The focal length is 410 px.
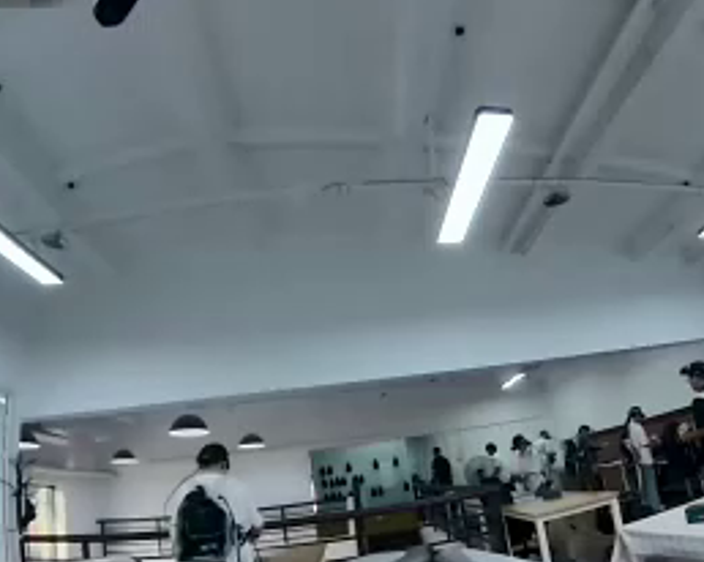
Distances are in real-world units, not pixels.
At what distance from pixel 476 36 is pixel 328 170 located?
6.040ft

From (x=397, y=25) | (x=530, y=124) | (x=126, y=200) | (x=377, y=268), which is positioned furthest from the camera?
(x=377, y=268)

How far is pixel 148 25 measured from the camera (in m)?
2.674

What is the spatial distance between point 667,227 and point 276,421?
247.71 inches

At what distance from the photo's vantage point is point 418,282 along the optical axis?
479.8 cm

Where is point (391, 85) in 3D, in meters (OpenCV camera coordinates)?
(0.286, -1.608, 3.284)

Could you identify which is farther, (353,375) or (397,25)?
(353,375)

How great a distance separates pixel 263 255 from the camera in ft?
16.213

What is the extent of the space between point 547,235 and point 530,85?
7.525 ft

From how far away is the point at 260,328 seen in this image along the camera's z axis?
4573 millimetres

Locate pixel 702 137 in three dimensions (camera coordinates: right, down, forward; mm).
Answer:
(3407, -1608, 3190)

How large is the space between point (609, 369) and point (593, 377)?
32.7 cm

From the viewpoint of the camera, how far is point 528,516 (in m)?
3.125

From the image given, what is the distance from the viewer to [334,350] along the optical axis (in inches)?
175.23

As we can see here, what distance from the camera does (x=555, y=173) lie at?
12.209ft

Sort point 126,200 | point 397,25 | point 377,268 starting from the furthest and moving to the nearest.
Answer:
point 377,268
point 126,200
point 397,25

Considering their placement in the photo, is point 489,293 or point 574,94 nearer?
point 574,94

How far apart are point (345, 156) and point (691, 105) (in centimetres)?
327.4

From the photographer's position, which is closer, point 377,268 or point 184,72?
point 184,72

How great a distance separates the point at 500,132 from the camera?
90.83 inches

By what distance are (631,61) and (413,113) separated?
180.9 cm

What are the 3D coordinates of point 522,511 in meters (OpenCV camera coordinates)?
(1.640, 2.255, 3.373)

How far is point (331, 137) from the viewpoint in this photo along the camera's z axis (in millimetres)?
3749
